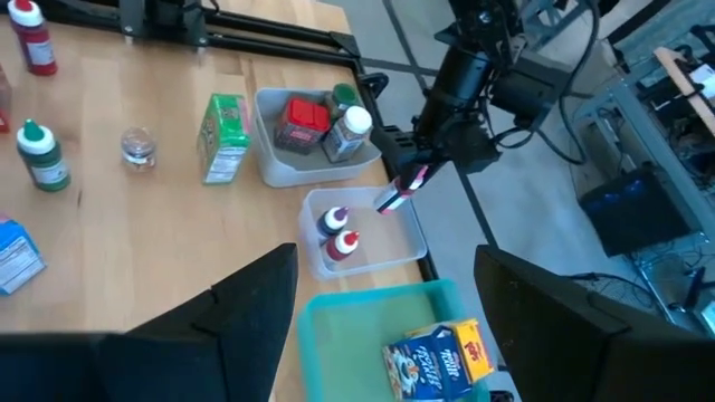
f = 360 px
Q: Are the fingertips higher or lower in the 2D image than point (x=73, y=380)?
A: Higher.
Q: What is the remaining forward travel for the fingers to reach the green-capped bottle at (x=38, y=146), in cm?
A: 26.4 cm.
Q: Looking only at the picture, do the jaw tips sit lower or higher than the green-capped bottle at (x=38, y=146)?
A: Lower.
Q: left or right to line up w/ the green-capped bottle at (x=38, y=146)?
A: Left.
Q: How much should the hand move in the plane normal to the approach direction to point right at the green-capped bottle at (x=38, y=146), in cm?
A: 33.4 cm left; 2.3 cm down.
